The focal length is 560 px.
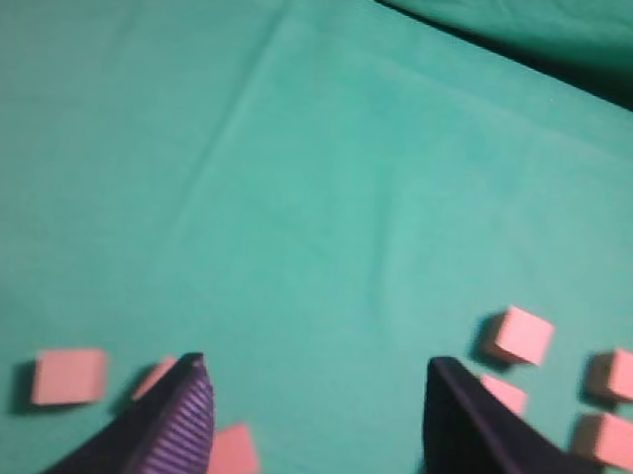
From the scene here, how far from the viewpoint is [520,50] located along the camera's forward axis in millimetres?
475

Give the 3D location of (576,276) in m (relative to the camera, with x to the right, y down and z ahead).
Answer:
(0.195, 0.030, 0.424)

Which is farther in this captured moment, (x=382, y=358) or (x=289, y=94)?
(x=289, y=94)

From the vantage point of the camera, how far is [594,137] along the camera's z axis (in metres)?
0.467

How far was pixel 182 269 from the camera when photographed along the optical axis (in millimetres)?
385

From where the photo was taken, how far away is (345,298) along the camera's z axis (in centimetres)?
39.6

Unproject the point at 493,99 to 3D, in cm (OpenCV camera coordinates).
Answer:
(14.7, -11.5, 46.5)

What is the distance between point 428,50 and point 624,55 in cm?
15.3

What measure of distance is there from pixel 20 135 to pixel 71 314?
0.140m

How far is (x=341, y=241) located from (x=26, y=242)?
212 millimetres

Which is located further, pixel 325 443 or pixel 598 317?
pixel 598 317

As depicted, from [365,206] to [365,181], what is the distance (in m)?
0.021

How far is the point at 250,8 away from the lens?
460 millimetres

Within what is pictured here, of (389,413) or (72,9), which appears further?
(72,9)

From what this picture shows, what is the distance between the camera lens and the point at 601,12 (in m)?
0.420

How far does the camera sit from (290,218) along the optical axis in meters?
0.413

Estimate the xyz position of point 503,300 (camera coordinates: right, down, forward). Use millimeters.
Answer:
(137, 46, 411)

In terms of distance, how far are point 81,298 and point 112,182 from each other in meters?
0.087

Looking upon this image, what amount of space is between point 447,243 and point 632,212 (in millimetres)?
161

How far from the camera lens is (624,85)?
47.4 cm

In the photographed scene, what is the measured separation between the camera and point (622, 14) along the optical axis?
1.360 ft
